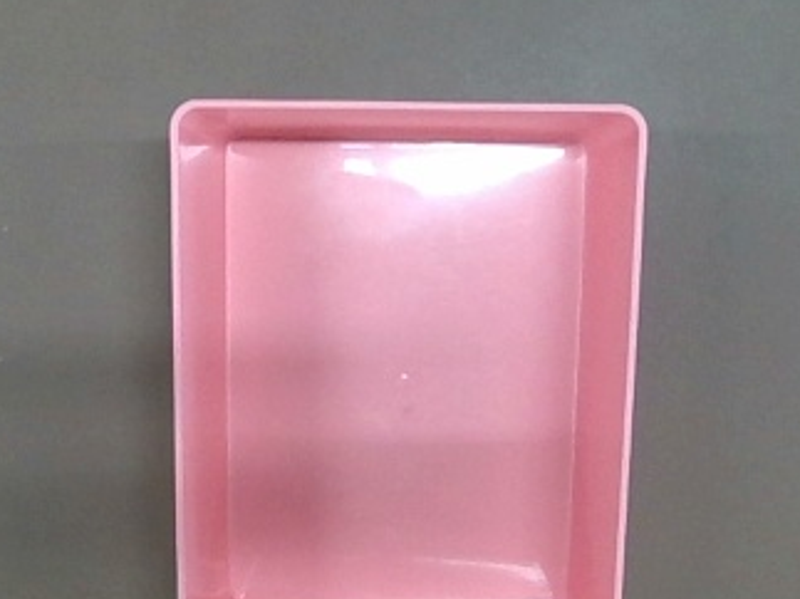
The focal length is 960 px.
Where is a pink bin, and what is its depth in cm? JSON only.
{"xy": [404, 280], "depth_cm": 59.4}
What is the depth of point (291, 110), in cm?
50.2
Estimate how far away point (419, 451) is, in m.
0.612
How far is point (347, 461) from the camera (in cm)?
61.4
